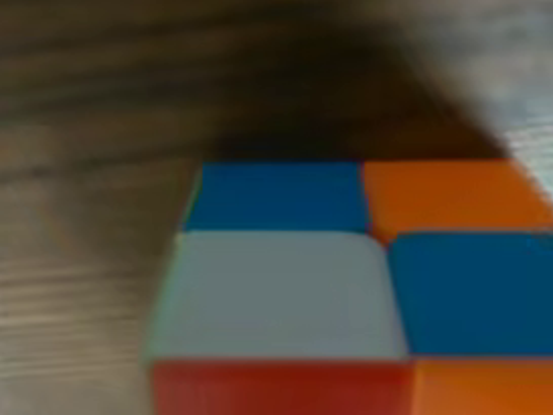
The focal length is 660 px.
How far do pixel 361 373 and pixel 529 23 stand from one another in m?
0.06

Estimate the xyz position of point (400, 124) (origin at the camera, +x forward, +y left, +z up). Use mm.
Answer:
(102, -19, 13)

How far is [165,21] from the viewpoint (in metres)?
0.10

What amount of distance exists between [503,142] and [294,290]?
0.05m

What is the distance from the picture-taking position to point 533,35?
9.6 centimetres

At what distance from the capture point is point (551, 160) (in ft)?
0.34

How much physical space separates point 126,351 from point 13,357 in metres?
0.02

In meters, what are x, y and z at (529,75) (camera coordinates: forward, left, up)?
(0.099, -0.037, 0.019)

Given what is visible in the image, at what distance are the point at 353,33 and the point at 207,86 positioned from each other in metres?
0.02

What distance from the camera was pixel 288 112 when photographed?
102 mm

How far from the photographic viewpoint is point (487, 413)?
62mm

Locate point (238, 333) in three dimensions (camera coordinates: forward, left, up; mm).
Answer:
(64, 4, -12)

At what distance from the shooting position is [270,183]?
9.8cm

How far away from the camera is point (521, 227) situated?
0.08 metres

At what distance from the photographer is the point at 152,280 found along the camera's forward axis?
0.12m

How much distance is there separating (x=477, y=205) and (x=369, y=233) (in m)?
0.02

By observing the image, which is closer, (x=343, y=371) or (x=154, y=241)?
(x=343, y=371)

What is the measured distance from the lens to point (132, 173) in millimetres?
107

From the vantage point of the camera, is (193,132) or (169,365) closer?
(169,365)

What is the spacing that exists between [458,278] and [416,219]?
0.57 inches
